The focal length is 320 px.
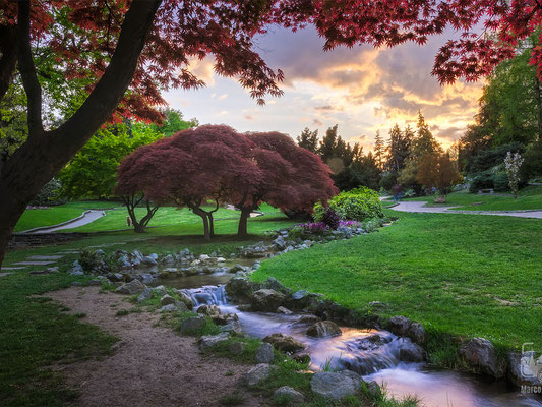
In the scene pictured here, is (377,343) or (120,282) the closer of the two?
(377,343)

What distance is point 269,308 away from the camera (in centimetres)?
562

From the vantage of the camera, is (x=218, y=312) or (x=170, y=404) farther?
(x=218, y=312)

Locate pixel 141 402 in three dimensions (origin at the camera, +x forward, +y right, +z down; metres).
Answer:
(2.57, -1.02, 1.58)

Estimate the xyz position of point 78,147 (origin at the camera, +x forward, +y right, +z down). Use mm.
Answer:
(2813, -1658, -488)

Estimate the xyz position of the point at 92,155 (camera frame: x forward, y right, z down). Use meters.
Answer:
(17.83, -9.80, -2.65)

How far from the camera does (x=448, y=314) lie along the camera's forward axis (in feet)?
13.5

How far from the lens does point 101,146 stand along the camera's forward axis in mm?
17567

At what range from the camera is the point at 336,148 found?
39164 millimetres

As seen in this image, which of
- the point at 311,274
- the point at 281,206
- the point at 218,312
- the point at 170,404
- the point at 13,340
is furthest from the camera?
the point at 281,206

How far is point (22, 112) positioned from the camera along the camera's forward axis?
47.2 feet

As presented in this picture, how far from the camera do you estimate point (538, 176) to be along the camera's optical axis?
23.2 meters

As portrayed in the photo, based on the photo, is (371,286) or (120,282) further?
(120,282)

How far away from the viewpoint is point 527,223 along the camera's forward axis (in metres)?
9.51

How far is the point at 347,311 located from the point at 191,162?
8.70 metres

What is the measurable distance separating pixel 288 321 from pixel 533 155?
2359 centimetres

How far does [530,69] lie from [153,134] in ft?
113

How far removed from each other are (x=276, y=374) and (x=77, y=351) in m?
2.21

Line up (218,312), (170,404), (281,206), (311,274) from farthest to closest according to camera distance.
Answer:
(281,206), (311,274), (218,312), (170,404)

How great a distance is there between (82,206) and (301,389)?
4315 cm

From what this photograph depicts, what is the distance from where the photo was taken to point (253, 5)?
4.83 metres

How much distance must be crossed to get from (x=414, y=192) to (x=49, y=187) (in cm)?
4355

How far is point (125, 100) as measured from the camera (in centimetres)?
587
